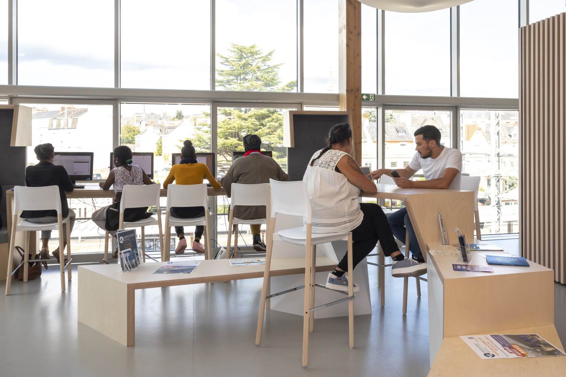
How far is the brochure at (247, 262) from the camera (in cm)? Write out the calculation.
Endpoints: (229, 263), (265, 261)
Real size ≈ 28.5 cm
Size in pixels = √((265 − 229)² + (263 − 261)²) = 36 px
Focal length ≈ 470 px
Distance = focal length × real size / size in pixels = 470 × 28.5 / 36 = 372.1 cm
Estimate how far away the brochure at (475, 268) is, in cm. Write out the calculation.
Endpoints: (452, 267), (491, 268)
Real size ≈ 18.3 cm
Size in pixels = √((491 − 452)² + (268 − 267)²) = 39 px
Distance = focal length × real size / size in pixels = 470 × 18.3 / 39 = 220.5 cm
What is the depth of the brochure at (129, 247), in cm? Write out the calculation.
Endpoints: (125, 229), (131, 269)
Real size ≈ 29.6 cm
Size in pixels = √((131 − 125)² + (269 − 229)²) = 40 px
Distance = focal length × real size / size in pixels = 470 × 29.6 / 40 = 347.8 cm
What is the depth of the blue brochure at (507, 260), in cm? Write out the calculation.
Endpoints: (486, 259), (528, 262)
Real size ≈ 20.9 cm
Size in pixels = √((528 − 486)² + (262 − 259)²) = 42 px
Distance = focal length × real size / size in pixels = 470 × 20.9 / 42 = 233.9 cm
